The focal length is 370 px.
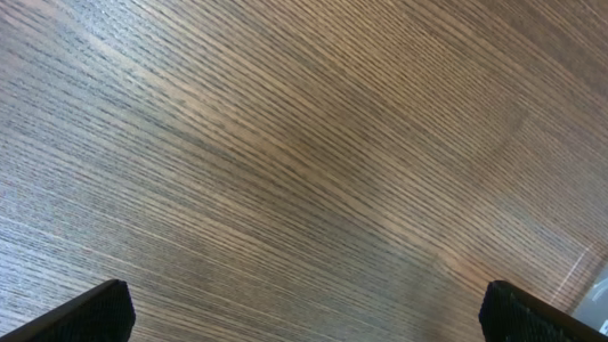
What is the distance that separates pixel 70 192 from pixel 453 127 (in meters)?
0.18

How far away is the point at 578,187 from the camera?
21.6 centimetres

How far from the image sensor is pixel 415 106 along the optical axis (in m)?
0.18

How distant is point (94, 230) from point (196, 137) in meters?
0.06

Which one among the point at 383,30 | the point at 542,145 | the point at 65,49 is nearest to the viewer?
the point at 65,49

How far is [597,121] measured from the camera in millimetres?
211

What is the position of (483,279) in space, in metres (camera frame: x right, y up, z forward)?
(0.103, -0.063, 0.211)

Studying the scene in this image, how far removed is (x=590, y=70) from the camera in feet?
0.67

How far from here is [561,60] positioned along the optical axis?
0.20 metres

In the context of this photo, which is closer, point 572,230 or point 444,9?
point 444,9

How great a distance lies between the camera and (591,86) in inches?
8.11

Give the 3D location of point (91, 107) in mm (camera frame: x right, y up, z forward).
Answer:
(-87, 26, 152)

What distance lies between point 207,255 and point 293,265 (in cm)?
4.2

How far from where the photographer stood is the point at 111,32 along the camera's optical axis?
149 mm

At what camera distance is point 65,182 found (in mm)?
154

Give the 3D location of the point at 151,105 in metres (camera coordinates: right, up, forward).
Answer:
(-0.064, 0.028, 0.156)

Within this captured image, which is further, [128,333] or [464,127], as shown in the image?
[464,127]

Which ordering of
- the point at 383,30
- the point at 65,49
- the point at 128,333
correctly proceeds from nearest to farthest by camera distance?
1. the point at 128,333
2. the point at 65,49
3. the point at 383,30

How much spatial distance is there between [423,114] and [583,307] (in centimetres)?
17.2

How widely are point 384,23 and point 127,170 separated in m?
0.13

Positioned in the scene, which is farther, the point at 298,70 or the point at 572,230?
the point at 572,230

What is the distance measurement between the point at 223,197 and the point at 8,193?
0.278 ft

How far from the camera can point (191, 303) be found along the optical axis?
17.5 cm
